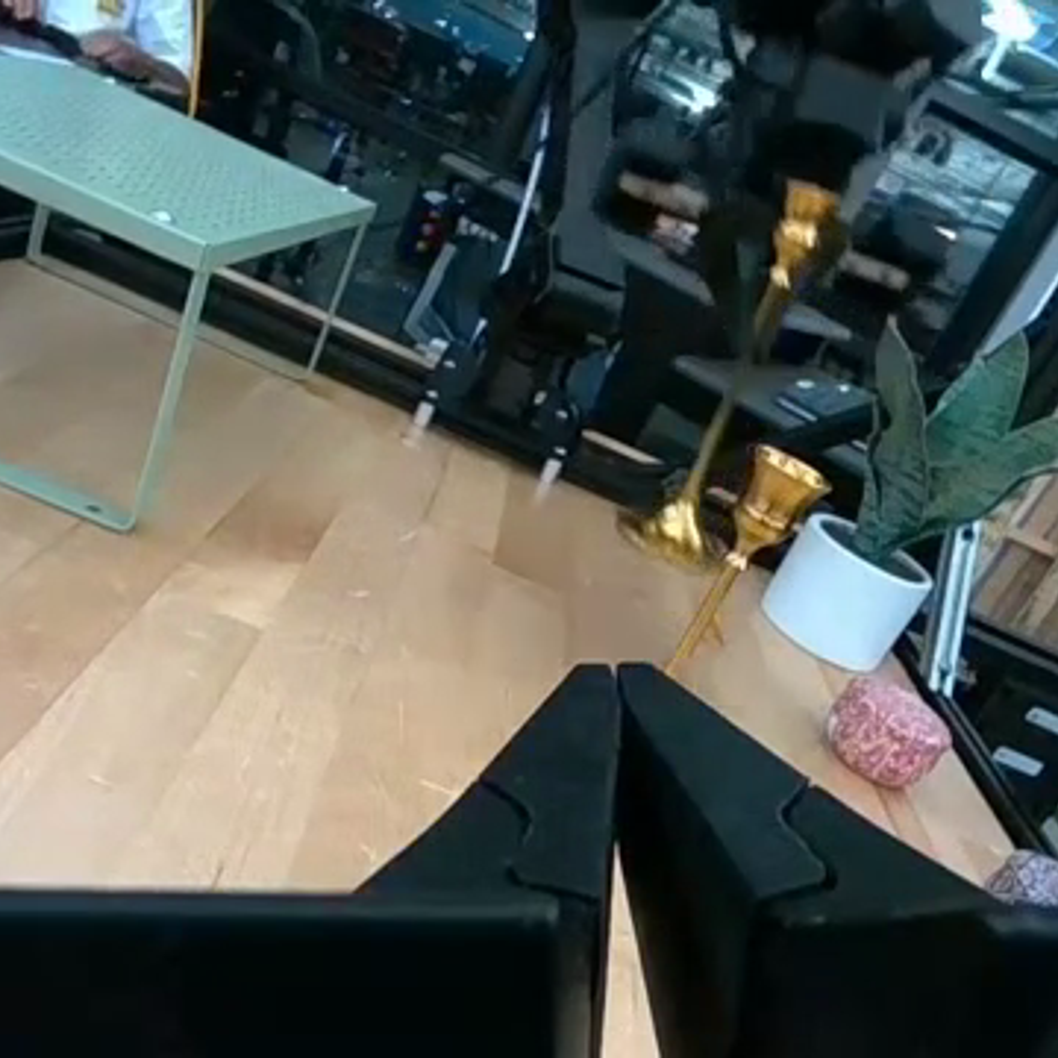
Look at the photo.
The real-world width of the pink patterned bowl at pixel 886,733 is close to 2 inches.
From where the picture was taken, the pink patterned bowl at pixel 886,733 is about 20 inches away.
